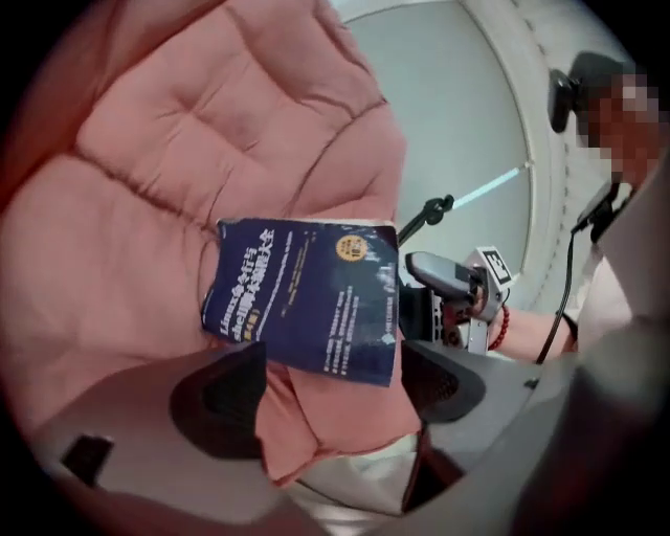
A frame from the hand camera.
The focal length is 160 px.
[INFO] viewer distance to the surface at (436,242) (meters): 1.40
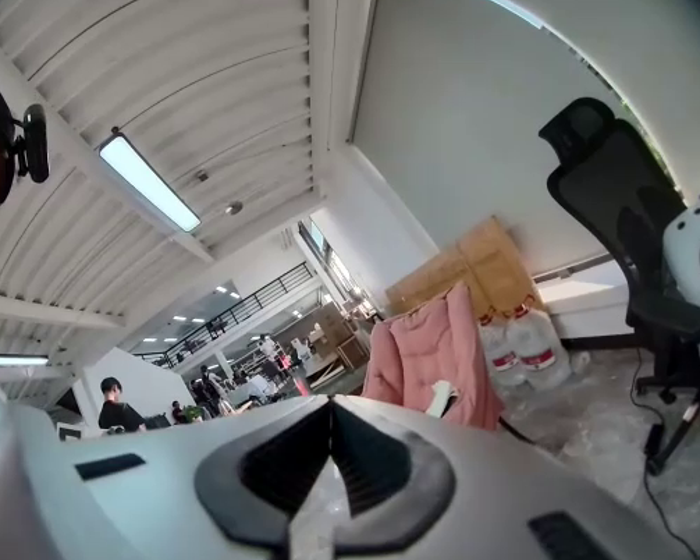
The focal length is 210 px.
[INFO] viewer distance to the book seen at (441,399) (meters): 0.57
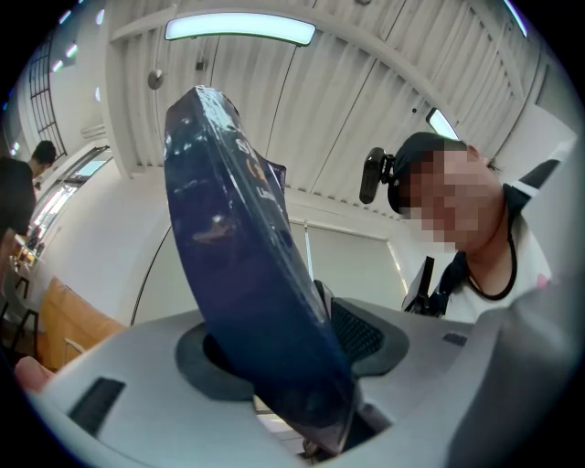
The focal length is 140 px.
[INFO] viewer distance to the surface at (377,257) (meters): 2.01
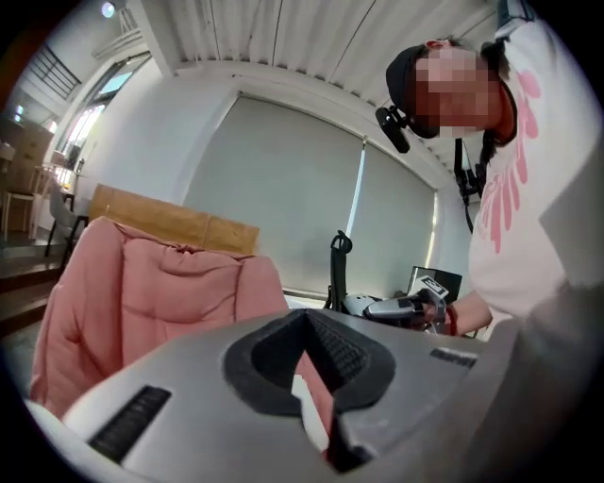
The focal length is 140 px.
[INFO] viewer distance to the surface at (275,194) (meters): 1.26
